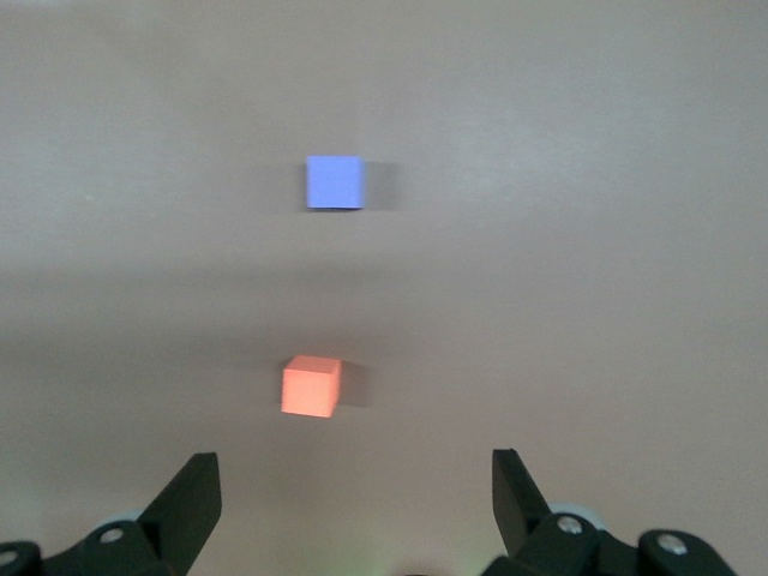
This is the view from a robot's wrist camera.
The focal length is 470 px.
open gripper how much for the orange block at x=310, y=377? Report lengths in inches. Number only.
2.9
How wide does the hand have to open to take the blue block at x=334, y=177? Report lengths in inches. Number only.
2.6
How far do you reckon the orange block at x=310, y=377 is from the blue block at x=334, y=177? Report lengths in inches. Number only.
10.0
